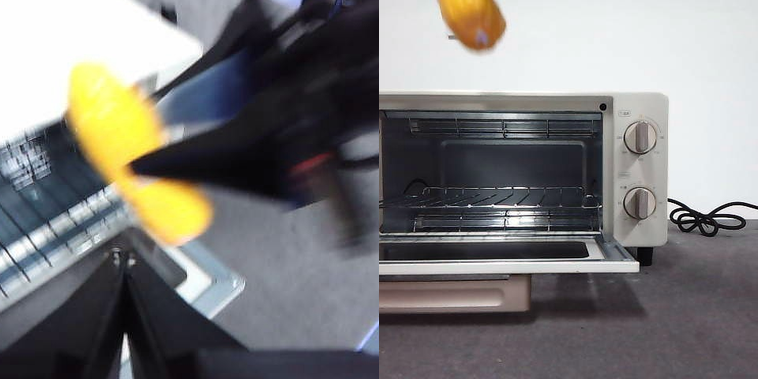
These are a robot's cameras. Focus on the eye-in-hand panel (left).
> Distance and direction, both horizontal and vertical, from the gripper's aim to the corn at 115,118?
left: 0.6 centimeters; up: 1.4 centimeters
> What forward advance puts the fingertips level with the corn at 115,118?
~12.1 centimeters
